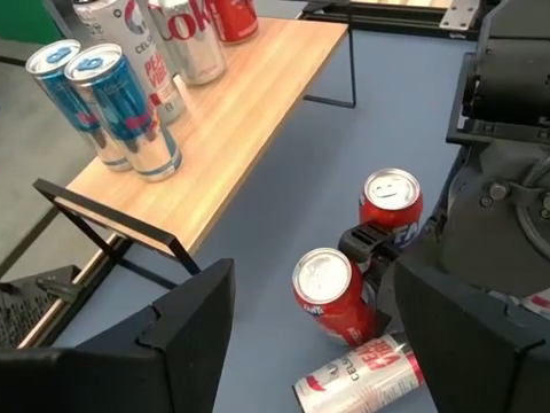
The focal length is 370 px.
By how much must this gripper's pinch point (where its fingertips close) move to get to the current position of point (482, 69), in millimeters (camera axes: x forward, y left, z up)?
(109, -113, 101)

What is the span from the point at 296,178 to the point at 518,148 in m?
0.367

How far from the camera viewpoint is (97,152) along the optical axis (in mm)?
369

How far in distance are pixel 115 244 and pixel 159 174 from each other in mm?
186

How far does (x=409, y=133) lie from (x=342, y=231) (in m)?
0.201

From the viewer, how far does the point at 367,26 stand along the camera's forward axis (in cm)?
73.2

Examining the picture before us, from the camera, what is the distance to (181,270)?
481 millimetres

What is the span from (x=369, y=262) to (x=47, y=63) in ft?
1.029

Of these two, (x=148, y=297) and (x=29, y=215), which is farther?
(x=29, y=215)

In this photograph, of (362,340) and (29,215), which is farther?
(29,215)

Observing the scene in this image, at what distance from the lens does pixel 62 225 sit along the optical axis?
4.703 ft

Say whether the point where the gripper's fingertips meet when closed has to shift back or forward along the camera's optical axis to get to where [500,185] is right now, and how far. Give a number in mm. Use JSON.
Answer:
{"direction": "forward", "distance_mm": 75}

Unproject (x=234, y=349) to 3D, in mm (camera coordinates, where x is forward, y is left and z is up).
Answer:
(409, 45, -158)

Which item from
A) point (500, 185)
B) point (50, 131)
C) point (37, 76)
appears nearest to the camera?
point (500, 185)

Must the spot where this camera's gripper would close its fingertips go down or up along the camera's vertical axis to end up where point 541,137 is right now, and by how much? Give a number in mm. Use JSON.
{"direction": "up", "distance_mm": 61}

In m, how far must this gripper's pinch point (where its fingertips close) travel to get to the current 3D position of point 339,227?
0.383

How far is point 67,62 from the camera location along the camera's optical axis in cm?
29.4

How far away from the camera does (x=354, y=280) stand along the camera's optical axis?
31.3 centimetres

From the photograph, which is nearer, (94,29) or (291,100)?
(94,29)

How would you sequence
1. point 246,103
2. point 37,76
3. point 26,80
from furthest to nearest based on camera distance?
point 26,80
point 246,103
point 37,76

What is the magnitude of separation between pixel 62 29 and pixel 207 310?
8.283ft

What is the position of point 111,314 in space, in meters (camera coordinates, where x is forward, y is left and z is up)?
(0.456, 0.201, -0.133)

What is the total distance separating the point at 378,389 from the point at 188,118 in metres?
0.329

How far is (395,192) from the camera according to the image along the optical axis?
1.179 ft

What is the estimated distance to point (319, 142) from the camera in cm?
58.4

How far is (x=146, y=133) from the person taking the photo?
1.083 ft

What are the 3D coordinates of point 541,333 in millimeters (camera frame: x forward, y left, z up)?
(61, -45, -21)
